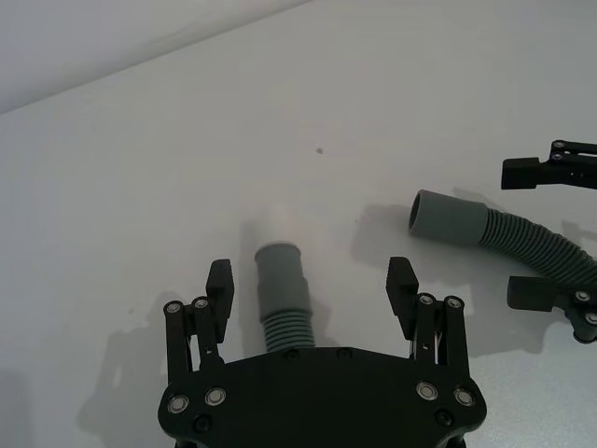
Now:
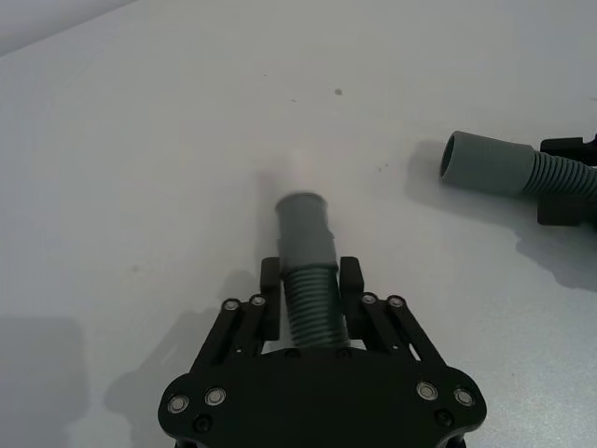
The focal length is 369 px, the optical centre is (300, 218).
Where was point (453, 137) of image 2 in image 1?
[419, 195]
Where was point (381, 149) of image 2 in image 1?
[355, 204]
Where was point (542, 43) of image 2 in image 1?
[493, 112]
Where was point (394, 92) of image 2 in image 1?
[366, 153]
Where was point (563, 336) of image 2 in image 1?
[519, 374]
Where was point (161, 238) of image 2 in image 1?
[153, 285]
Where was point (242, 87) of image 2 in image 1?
[231, 145]
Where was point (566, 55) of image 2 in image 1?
[513, 124]
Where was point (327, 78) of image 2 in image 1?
[308, 139]
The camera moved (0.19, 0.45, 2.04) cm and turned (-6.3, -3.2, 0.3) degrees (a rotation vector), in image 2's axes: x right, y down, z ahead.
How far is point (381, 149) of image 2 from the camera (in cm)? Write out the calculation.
Match in image 1: (355, 204)
Lens distortion: small
Without the rotation = (355, 204) rotated by (6.3, 3.2, -0.3) degrees = (377, 162)
Shift in y = 162 - 149 = 13 px
Pixels from centre = 162 - 218 = -56 px
Depth = (focal length · move down - pixels from centre · move ahead) / shift = (369 · 0.45 - (-56) · 2.04) / 13 = (166.05 - (-114.24)) / 13 = 280.29 / 13 = 21.6 cm
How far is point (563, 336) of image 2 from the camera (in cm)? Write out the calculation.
Match in image 1: (519, 374)
Lens distortion: small
Without the rotation = (519, 374) rotated by (6.3, 3.2, -0.3) degrees = (539, 331)
Shift in x = 539 - 563 = -24 px
Pixels from centre = 539 - 300 = 239 px
Depth = (focal length · move right - pixels from centre · move ahead) / shift = (369 · 0.19 - 239 · 2.04) / (-24) = (70.11 - 487.56) / (-24) = -417.45 / (-24) = 17.4 cm
